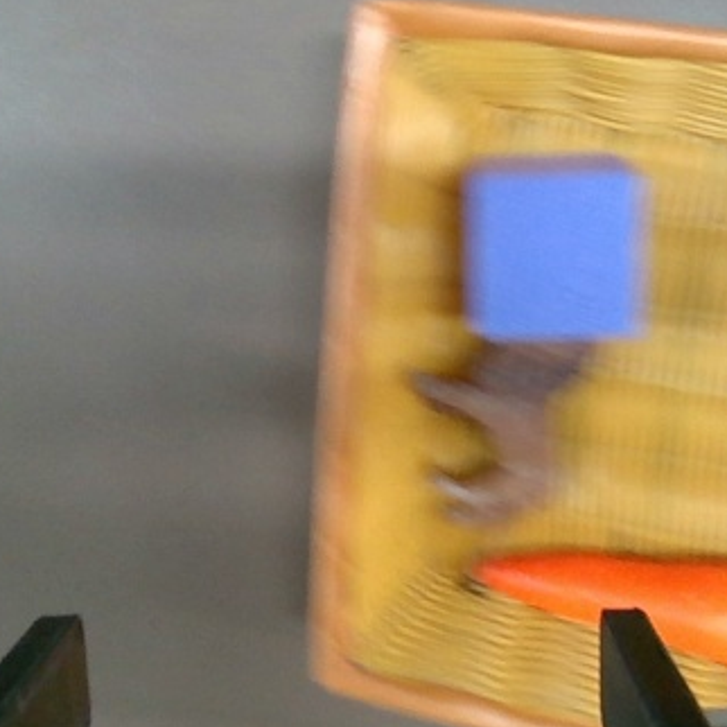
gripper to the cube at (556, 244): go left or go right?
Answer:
Should be right.
